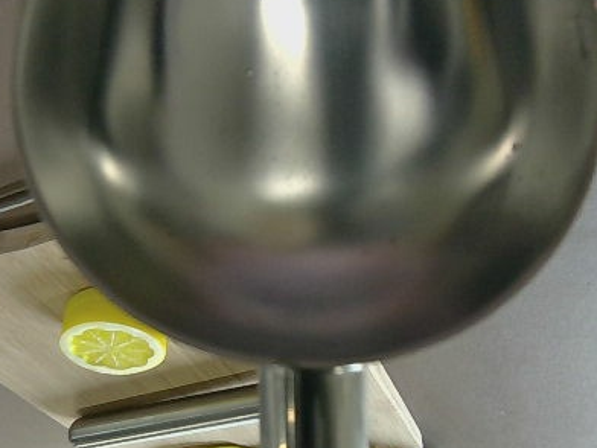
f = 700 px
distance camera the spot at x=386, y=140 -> The depth of the spot at x=386, y=140 is 3.5 inches.
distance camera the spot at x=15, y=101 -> The depth of the spot at x=15, y=101 is 4.3 inches.
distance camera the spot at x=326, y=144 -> The depth of the spot at x=326, y=144 is 3.5 inches.
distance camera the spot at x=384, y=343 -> The depth of the spot at x=384, y=343 is 3.9 inches.
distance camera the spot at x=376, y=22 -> The depth of the spot at x=376, y=22 is 3.4 inches.
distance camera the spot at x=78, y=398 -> The depth of the spot at x=78, y=398 is 18.6 inches.
